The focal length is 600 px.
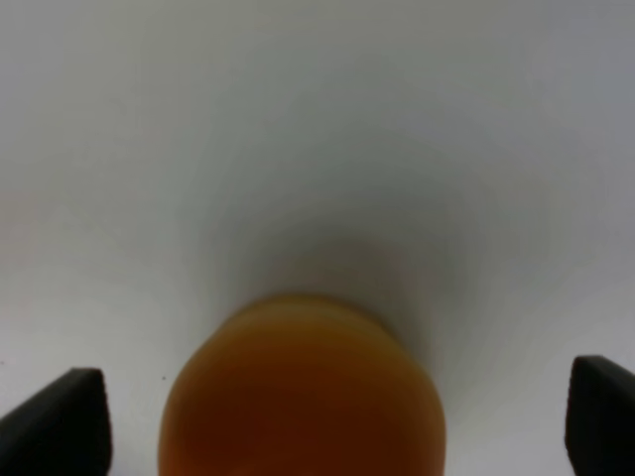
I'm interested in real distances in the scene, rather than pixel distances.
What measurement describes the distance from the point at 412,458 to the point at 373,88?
0.294 ft

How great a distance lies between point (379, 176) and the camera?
15.8 centimetres

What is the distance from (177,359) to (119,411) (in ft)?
0.079

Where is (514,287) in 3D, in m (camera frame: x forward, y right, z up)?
(0.161, 0.053, -0.012)

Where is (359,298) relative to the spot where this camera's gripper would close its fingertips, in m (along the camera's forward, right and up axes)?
(0.045, 0.007, 0.015)

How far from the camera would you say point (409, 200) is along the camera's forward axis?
0.521ft

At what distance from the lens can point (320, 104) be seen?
156 mm

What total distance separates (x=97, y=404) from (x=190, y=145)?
0.073 metres

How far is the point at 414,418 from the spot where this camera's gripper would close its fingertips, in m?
0.024

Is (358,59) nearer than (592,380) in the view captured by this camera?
No

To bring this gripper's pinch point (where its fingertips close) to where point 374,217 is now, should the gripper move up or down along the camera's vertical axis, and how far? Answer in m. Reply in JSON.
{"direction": "up", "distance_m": 0.037}

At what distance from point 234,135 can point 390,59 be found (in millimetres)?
45

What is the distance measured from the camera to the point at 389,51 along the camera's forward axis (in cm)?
15.2

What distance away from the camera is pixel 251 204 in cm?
16.2

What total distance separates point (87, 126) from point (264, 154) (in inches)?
1.88

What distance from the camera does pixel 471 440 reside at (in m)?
0.171

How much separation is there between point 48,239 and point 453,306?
4.47 inches

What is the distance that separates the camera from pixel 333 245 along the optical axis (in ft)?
0.533

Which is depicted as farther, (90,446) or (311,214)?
(311,214)

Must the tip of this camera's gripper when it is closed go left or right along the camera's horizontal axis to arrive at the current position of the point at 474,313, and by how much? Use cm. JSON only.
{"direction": "right", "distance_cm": 3.8}

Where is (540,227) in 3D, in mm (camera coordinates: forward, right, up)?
(158, 59, 4)

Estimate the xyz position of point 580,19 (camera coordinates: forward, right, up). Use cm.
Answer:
(14.8, 6.5, 5.5)

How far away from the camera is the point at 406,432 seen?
0.130 m

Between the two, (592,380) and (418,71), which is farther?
(418,71)

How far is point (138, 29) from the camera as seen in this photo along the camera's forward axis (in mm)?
155
